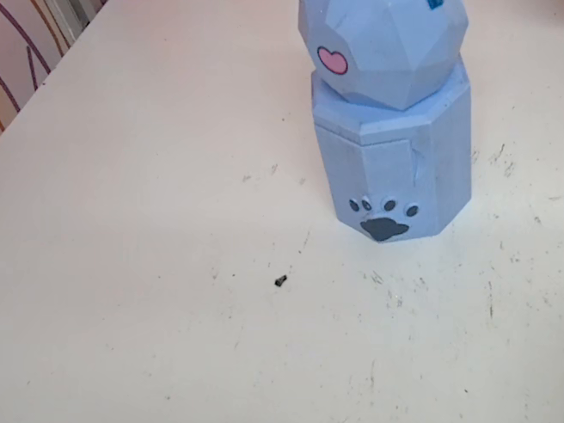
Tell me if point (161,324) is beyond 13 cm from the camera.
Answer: Yes.
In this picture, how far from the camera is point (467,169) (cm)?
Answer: Approx. 22 cm.
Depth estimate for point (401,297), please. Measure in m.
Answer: Approx. 0.21 m.
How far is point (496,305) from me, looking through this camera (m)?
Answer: Approx. 0.19 m.
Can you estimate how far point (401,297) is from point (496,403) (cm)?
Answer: Approx. 5 cm.
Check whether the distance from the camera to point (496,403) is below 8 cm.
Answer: No.
